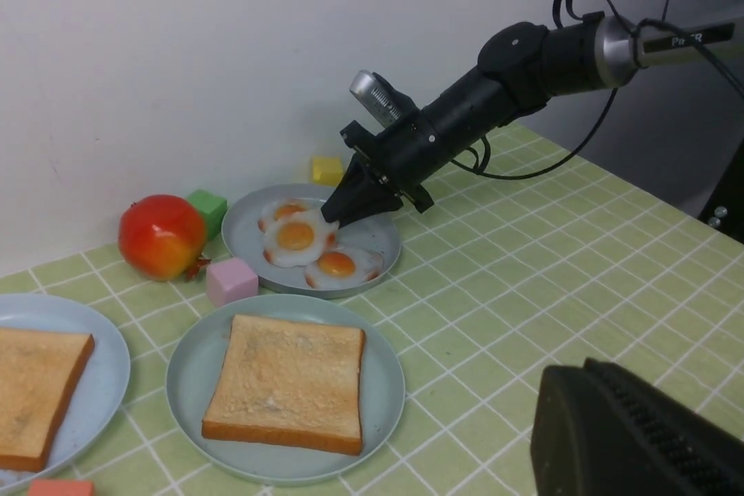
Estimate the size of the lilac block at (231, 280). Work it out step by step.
Real size ~ 4.6 cm
Edges: (207, 288), (254, 273)
Size in pixels = sqrt((254 - 207)**2 + (288 - 273)**2) = 49 px
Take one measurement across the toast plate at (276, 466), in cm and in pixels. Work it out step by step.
Real size ~ 19.2 cm
Edges: (166, 389), (404, 389)
Size in pixels = 404 - 166 = 238 px
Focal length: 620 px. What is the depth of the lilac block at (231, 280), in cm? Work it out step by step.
Depth = focal length * real size / size in pixels = 620 * 4.6 / 49 = 58.2 cm
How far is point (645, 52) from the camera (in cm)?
50.4
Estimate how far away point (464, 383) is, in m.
0.557
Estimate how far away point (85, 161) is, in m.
0.568
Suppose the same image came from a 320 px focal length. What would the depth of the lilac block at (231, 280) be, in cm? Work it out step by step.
Depth = focal length * real size / size in pixels = 320 * 4.6 / 49 = 30.0 cm
